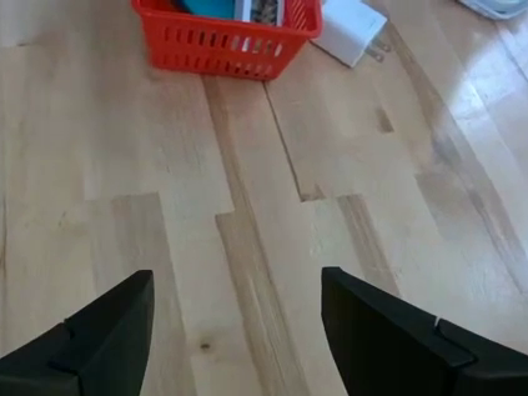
Input: Estimate the sideways and vertical offset of the white plug-in charger @ [355, 23] from the gripper's line of sight.
A: 4 inches right, then 3 inches down
B: 4 inches right, then 3 inches up
C: 4 inches left, then 3 inches down
D: 4 inches left, then 3 inches up
Output: B: 4 inches right, then 3 inches up
Input: Along the approach direction, how far is the white plug-in charger @ [355, 23] past the fingertips?
A: 9 inches
B: 3 inches
C: 5 inches
D: 15 inches
Output: A: 9 inches
